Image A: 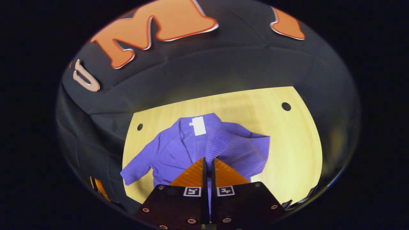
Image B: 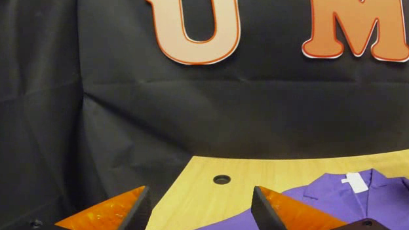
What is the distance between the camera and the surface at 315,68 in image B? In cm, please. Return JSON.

{"answer_cm": 54.1}

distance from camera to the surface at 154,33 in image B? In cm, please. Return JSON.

{"answer_cm": 64.3}

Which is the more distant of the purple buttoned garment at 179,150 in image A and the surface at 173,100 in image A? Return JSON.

{"answer": "surface at 173,100 in image A"}

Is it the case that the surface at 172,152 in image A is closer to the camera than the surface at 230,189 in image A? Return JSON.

{"answer": false}

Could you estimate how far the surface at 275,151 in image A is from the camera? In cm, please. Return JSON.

{"answer_cm": 31.5}

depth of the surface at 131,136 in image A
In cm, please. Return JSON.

{"answer_cm": 54.2}

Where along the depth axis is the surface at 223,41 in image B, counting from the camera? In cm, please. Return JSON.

{"answer_cm": 59.1}

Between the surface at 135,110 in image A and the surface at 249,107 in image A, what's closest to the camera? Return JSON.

{"answer": "surface at 249,107 in image A"}

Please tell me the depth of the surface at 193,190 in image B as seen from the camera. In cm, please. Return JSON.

{"answer_cm": 58.0}

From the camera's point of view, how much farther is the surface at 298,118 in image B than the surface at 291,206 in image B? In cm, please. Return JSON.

{"answer_cm": 52.7}

